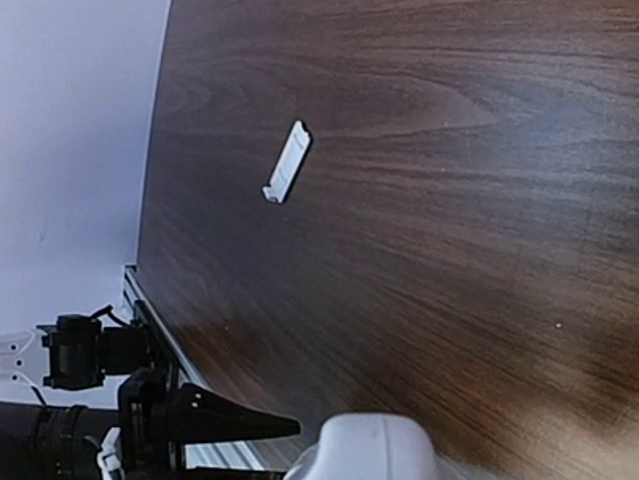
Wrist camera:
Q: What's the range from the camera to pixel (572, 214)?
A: 18.7 cm
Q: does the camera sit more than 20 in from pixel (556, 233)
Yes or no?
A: no
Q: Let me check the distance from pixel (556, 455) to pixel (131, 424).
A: 21.0 cm
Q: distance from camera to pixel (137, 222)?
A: 81.5 cm
